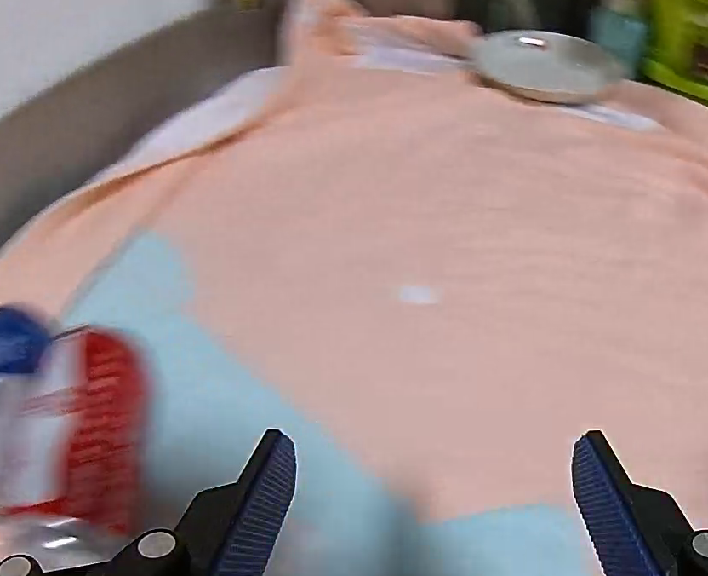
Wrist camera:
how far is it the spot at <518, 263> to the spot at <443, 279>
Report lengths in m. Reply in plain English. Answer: Around 0.052 m, point to point.
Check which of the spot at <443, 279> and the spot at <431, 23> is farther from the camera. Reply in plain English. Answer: The spot at <431, 23> is more distant.
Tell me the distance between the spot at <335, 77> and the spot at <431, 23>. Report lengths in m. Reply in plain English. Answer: About 0.145 m, straight-line.
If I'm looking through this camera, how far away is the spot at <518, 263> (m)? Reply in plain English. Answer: I'd estimate 0.332 m.
